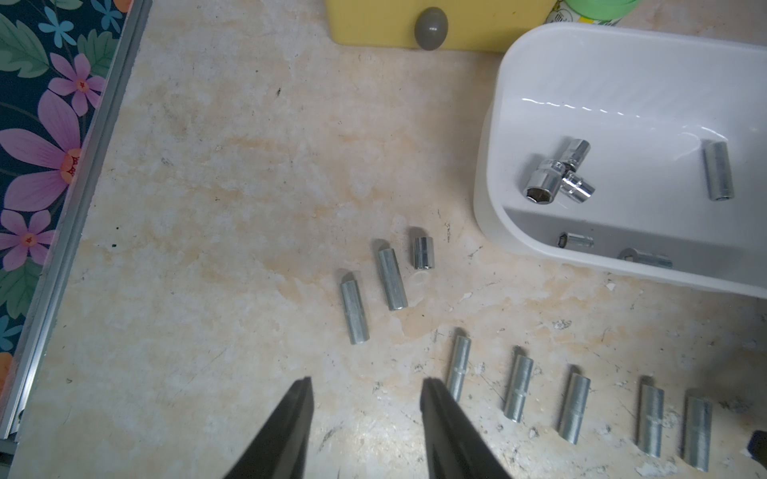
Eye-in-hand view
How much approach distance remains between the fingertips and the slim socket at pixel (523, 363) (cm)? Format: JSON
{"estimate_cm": 8.6}
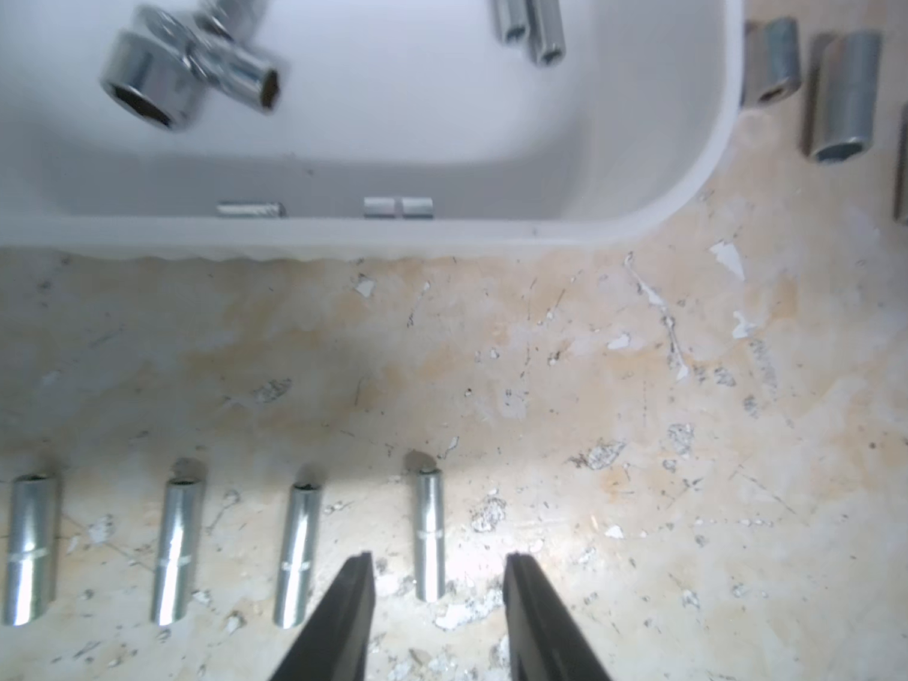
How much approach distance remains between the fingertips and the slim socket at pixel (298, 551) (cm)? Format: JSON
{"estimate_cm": 4.0}
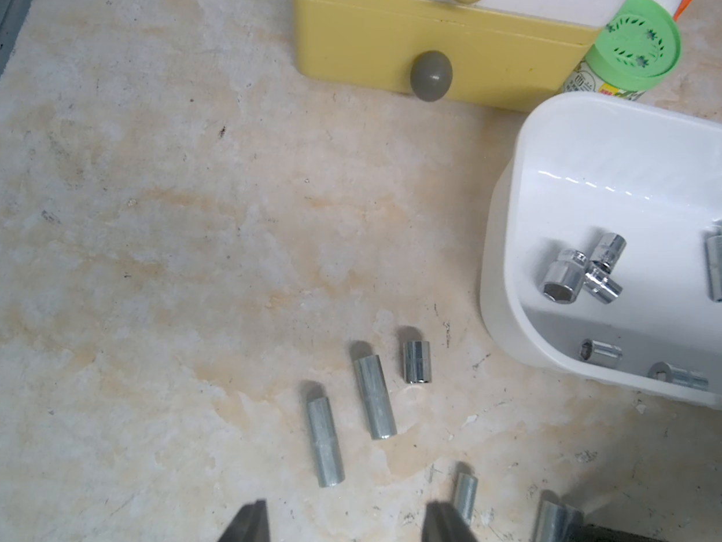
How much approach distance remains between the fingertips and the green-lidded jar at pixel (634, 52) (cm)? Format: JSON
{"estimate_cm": 25.3}
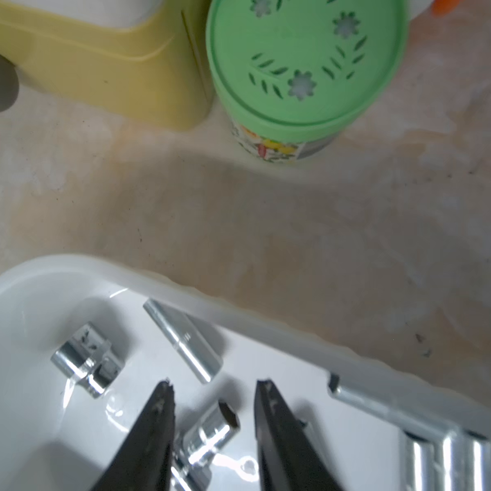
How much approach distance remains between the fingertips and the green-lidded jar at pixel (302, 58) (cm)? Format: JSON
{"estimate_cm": 4.6}
